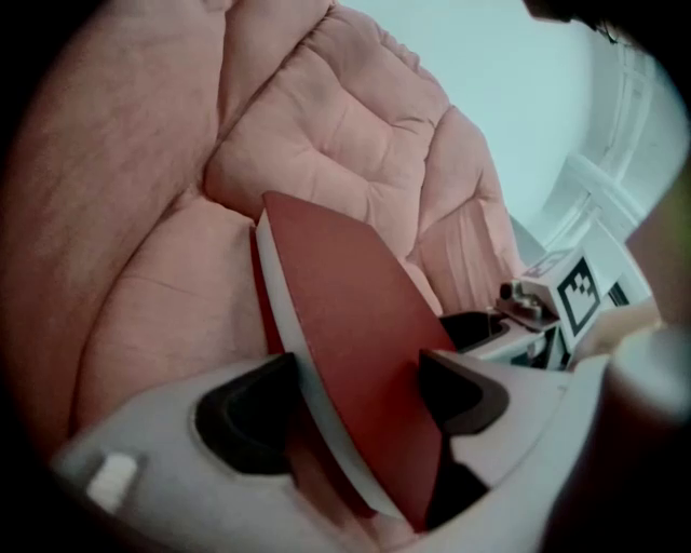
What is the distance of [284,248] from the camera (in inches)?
3.80

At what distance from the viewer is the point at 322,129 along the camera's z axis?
0.193 metres

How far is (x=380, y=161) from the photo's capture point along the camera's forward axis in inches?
10.25

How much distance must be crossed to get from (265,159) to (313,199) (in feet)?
0.260

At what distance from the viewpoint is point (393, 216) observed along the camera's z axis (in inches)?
10.96

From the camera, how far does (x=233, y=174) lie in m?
0.134

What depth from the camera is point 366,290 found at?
10.9 cm

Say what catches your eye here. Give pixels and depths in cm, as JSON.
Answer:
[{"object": "book", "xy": [346, 293], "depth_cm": 10.0}, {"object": "seat", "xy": [325, 131], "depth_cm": 19.9}]

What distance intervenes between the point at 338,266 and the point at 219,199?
15.6 centimetres

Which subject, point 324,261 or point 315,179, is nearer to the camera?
point 324,261

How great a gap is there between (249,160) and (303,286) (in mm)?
165

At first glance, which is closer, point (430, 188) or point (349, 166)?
point (349, 166)

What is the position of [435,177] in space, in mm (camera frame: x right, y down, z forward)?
(179, -210, 297)

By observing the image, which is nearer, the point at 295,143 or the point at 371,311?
the point at 371,311

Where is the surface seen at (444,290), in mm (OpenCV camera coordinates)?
(158, 25, 258)

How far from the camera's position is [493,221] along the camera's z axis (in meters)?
0.243

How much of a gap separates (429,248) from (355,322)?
26.6 cm

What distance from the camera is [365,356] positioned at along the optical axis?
0.081 m
